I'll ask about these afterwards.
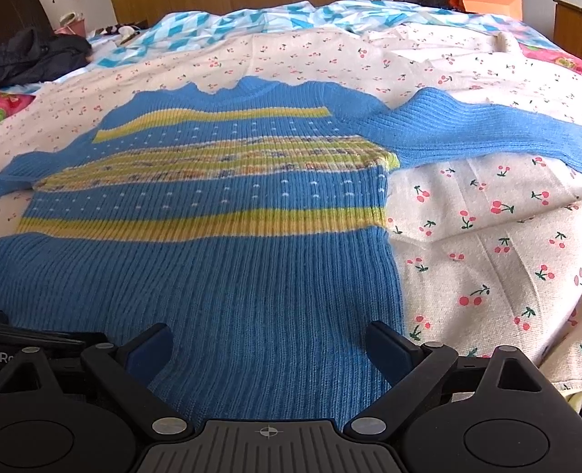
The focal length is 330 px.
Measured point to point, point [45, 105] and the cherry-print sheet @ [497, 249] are 77 cm apart.
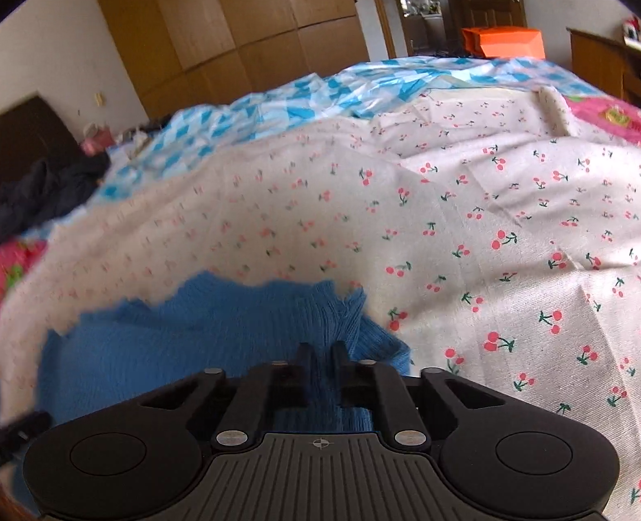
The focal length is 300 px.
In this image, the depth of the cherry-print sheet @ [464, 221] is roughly 20 cm.
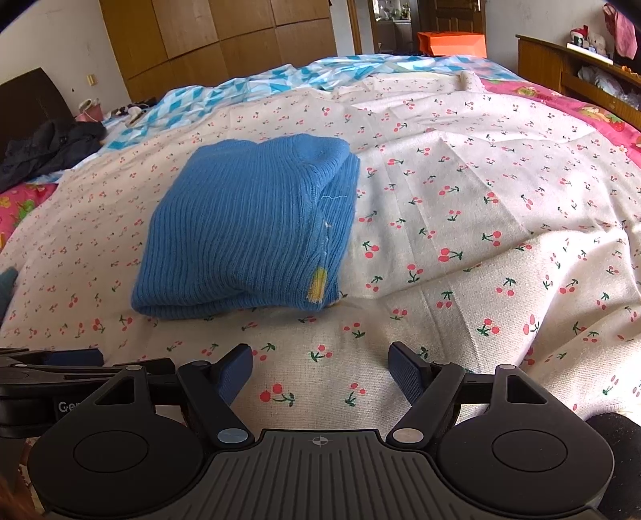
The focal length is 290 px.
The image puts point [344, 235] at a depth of 21 cm.
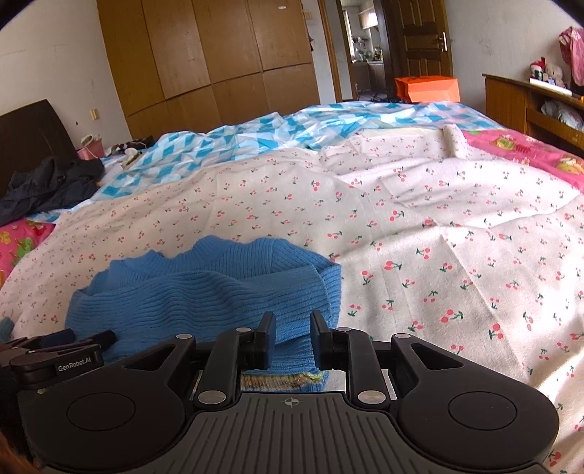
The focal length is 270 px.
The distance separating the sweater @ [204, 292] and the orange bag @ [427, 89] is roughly 114 cm.
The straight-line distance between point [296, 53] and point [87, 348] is 228 cm.
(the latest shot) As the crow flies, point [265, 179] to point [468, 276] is 35 cm.
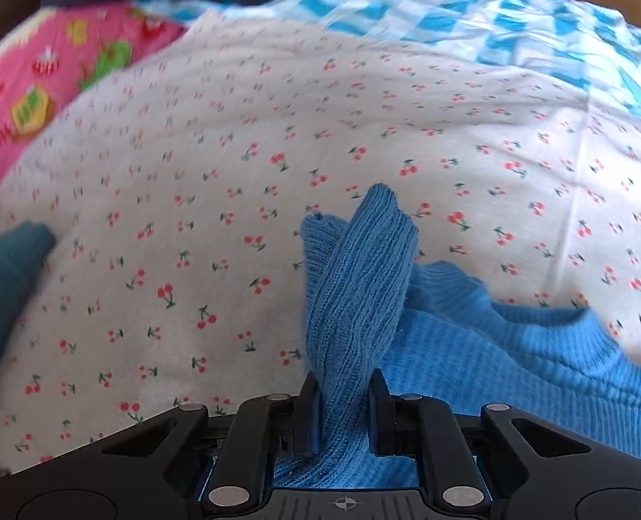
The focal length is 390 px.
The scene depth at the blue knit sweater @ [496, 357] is 18 cm.
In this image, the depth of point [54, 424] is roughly 21 cm.
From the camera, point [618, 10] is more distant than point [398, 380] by 105 cm.
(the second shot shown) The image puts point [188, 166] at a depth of 54 cm.
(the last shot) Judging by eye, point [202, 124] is 38 cm from the camera.
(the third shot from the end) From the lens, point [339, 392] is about 15 cm away.
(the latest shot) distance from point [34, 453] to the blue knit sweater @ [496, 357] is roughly 29 cm
